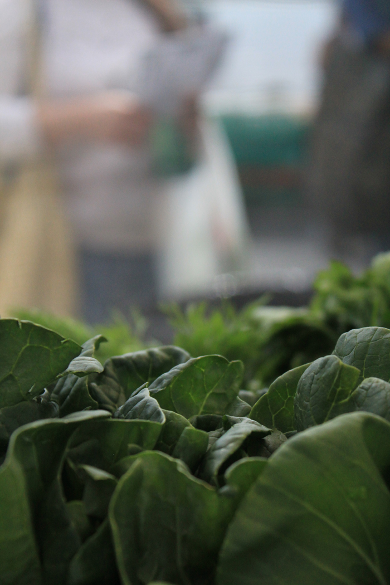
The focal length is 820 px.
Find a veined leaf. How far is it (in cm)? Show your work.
Position in the image: (199, 386)
Endpoints: (152, 396), (241, 376)
Apparent size = sqrt((241 - 152)^2 + (396 - 376)^2) = 91 px
True size: about 6.0 cm
Distance from the camera = focal length * true size / apparent size = 820 * 6.0 / 91 = 54.1 cm
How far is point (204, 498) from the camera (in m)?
0.449
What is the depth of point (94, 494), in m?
0.466
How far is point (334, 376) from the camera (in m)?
0.489
